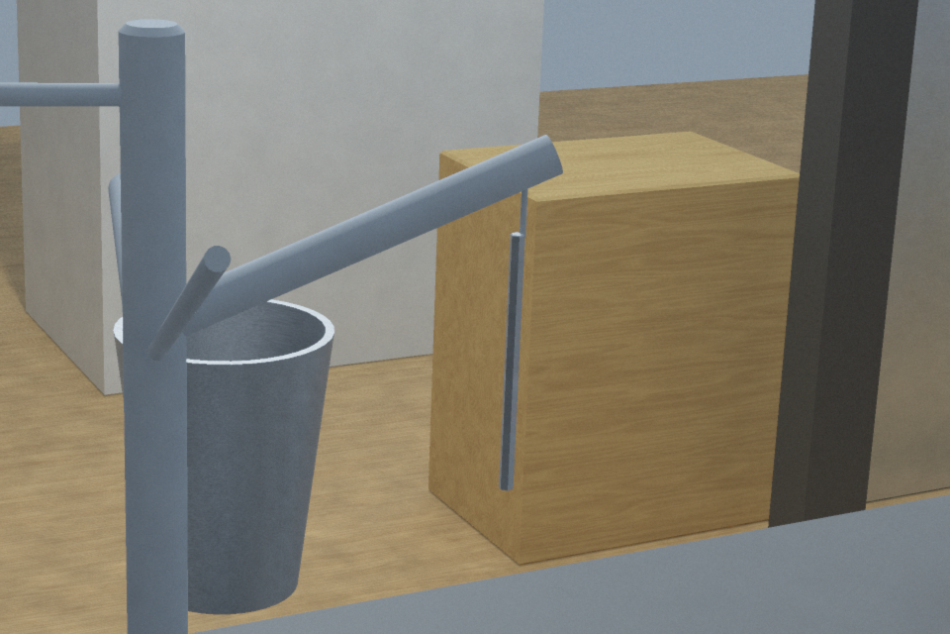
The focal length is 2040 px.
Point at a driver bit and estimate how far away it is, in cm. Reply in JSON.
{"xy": [512, 361], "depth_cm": 58.0}
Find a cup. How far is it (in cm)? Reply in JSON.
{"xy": [250, 452], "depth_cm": 68.4}
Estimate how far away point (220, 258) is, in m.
0.382
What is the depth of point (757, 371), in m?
2.837
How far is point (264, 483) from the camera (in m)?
0.692
